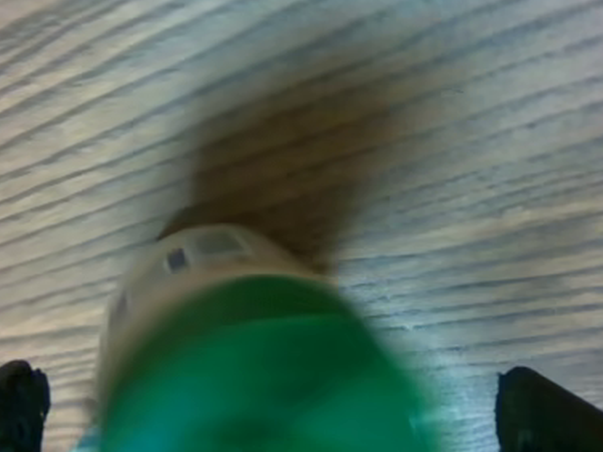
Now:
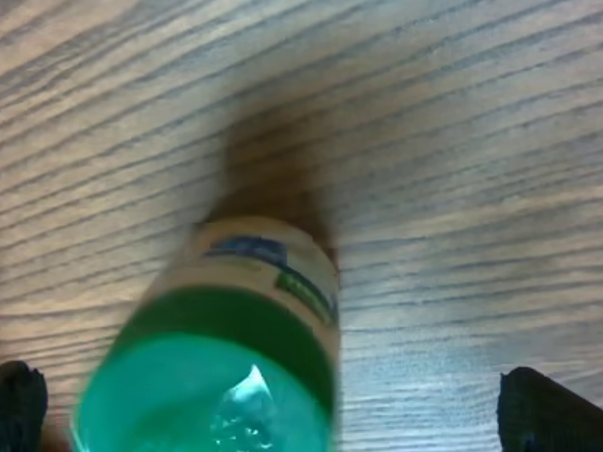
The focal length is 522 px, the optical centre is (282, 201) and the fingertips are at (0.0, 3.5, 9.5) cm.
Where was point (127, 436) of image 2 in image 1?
out of view
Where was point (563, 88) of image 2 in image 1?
[575, 82]
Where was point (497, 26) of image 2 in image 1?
[498, 9]
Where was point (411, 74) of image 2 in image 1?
[398, 66]
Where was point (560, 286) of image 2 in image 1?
[570, 308]
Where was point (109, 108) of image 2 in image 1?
[52, 108]
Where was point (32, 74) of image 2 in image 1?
out of view
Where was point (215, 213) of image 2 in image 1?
[176, 228]
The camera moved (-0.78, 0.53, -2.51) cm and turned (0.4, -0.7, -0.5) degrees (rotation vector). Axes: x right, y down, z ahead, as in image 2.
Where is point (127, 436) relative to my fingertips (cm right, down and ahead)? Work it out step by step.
Match in image 1: out of view, so can't triangulate
Depth by eye: about 10.1 cm
Right of the camera = (x - centre x) * depth / focal length = (127 - 282) * 10.1 / 522 = -3.0 cm
Down from the camera = (y - centre y) * depth / focal length = (436 - 201) * 10.1 / 522 = 4.5 cm
Offset = (right, down, depth) - fingertips = (-3.0, 4.5, 10.1) - (0.0, 3.5, 9.5) = (-3.0, 1.0, 0.6) cm
Between the fingers? maybe
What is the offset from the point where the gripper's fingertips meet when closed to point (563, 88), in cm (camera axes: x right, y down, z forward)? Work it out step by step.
Match in image 1: (575, 82)
Lens distortion: small
With the camera's turn undone = (575, 82) rotated by (-0.4, 0.7, 0.5) degrees = (584, 88)
Disparity in x = 584 - 563 = 21 px
Pixels from centre = 584 - 282 = 302 px
Depth = (focal length * move right - pixels from centre * move ahead) / disparity = (522 * (-0.78) - 302 * (-2.51)) / 21 = (-407.16 - (-758.02)) / 21 = 350.86 / 21 = 16.7 cm
Right of the camera = (x - centre x) * depth / focal length = (563 - 282) * 16.7 / 522 = 9.0 cm
Down from the camera = (y - centre y) * depth / focal length = (88 - 201) * 16.7 / 522 = -3.6 cm
Offset = (right, down, depth) - fingertips = (9.0, -3.6, 16.7) - (0.0, 3.5, 9.5) = (9.0, -7.1, 7.2) cm
Between the fingers? no
